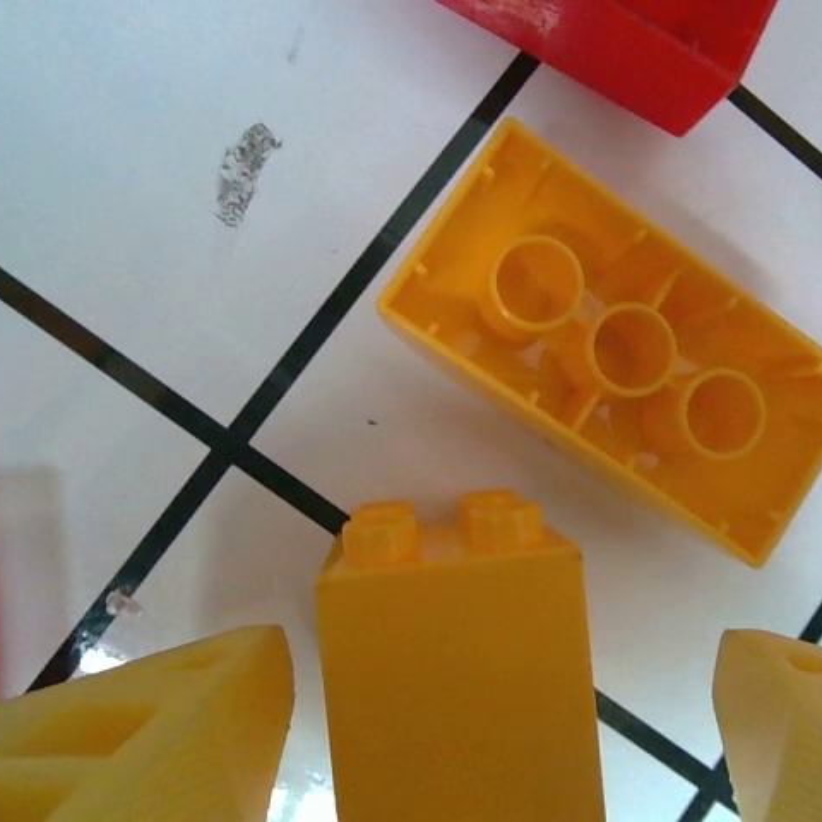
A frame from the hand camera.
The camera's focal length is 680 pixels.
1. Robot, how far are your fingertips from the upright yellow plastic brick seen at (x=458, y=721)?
Around 1.5cm.
